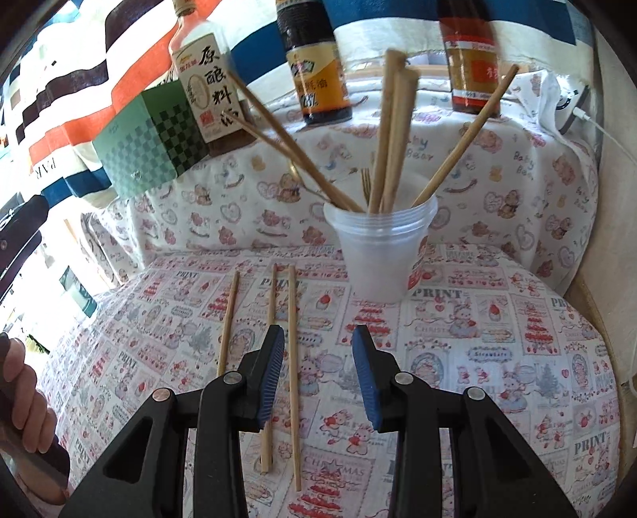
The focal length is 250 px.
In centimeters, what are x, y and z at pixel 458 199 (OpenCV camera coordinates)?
(15.3, -7.5, 22.9)

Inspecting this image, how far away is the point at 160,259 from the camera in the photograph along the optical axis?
0.417m

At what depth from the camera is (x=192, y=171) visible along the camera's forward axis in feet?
0.917

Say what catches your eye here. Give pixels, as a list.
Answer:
- clear plastic cup [382, 255]
- fork [365, 181]

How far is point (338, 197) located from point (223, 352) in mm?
183

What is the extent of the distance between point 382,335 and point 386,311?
28 mm

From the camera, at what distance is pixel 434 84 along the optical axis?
0.788 ft

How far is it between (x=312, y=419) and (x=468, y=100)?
0.345 meters

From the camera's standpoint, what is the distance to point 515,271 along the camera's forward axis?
21.6 cm

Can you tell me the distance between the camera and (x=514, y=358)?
15.0 centimetres

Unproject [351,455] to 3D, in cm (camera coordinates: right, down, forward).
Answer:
(2.3, 13.2, 13.5)

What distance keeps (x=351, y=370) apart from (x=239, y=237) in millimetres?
244

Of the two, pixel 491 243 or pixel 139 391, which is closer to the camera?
pixel 139 391

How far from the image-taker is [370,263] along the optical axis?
0.658 ft

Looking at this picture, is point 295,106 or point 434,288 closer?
point 434,288

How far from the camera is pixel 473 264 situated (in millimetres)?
241

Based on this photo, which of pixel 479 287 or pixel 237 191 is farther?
pixel 237 191

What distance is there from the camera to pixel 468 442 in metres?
0.047
